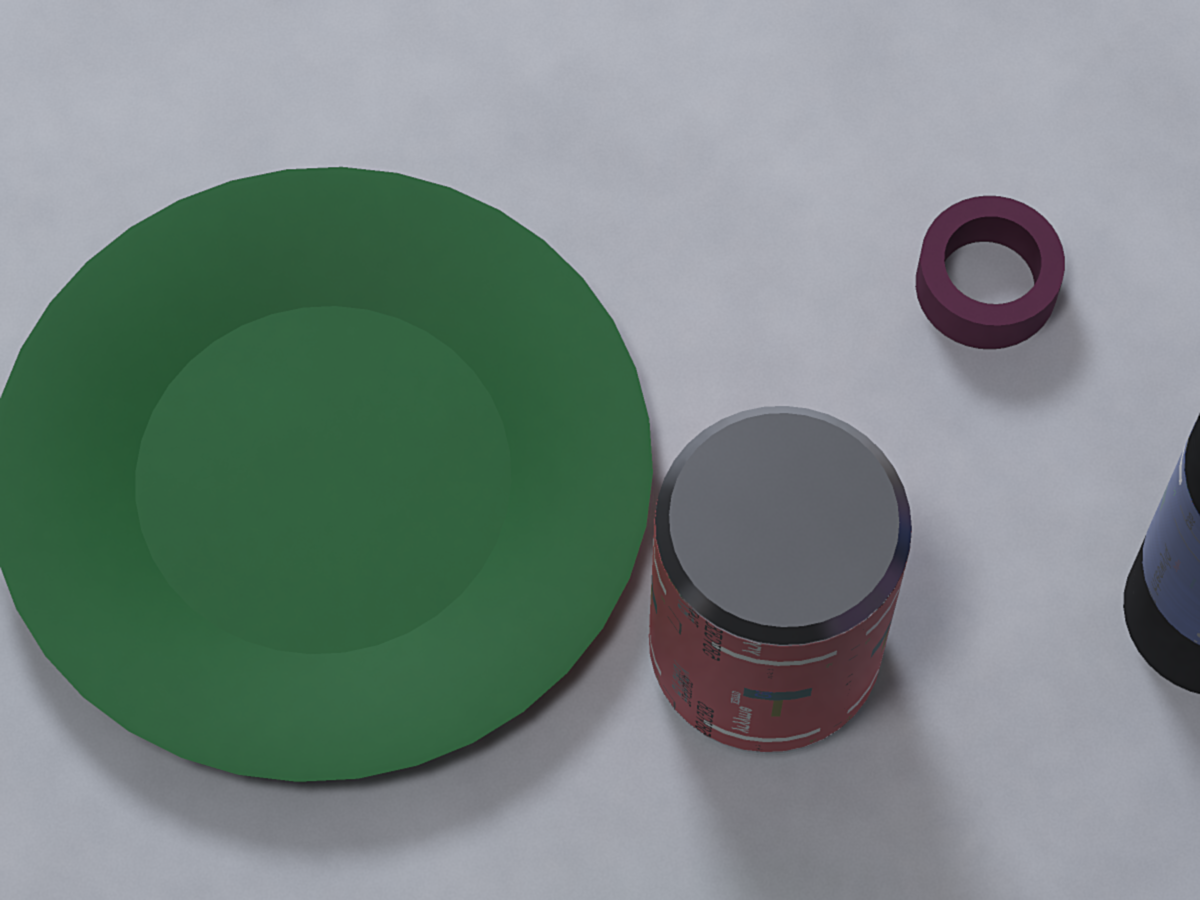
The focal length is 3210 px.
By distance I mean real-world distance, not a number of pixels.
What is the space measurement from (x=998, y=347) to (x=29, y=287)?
12.70 inches

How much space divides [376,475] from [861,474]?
18.7 cm

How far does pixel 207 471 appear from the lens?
1.041m

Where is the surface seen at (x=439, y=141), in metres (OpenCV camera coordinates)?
(-0.055, -0.105, 1.092)

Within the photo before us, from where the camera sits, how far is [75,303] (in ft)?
3.449

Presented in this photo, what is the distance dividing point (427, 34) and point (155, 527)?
0.664 ft

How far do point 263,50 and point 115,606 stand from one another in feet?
0.692

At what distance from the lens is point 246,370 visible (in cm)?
105.5

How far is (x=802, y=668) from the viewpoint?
0.931 m

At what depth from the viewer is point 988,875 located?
3.260 ft

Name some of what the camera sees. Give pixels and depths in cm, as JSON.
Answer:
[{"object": "can", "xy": [775, 576], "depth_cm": 91.4}]

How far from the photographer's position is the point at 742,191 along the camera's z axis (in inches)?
42.72

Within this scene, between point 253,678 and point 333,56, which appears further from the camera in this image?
point 333,56

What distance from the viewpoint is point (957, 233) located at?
1.063 metres

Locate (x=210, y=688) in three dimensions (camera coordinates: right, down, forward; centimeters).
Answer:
(-12.2, 7.5, 100.5)

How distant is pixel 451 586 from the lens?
102.6 centimetres

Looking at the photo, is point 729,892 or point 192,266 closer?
point 729,892

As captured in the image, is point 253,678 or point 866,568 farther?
point 253,678
